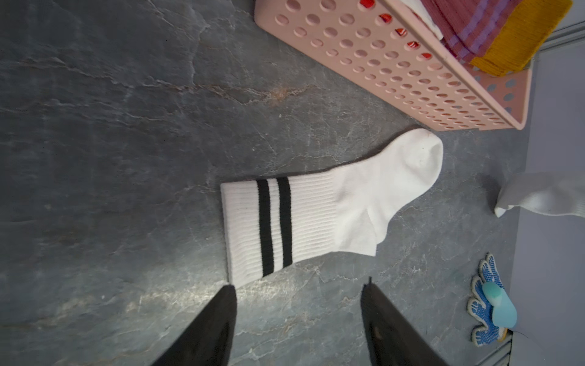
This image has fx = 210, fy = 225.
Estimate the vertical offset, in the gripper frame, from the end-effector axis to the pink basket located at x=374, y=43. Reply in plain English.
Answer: It's 10.3 cm up in the gripper's frame.
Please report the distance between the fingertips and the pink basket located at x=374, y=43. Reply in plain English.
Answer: Looks like 15.7 cm.
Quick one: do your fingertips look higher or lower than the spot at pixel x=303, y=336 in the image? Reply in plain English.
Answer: The fingertips are higher in the image.
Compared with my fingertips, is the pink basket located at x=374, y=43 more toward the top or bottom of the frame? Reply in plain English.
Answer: The pink basket located at x=374, y=43 is nearer the top of the frame than the fingertips.
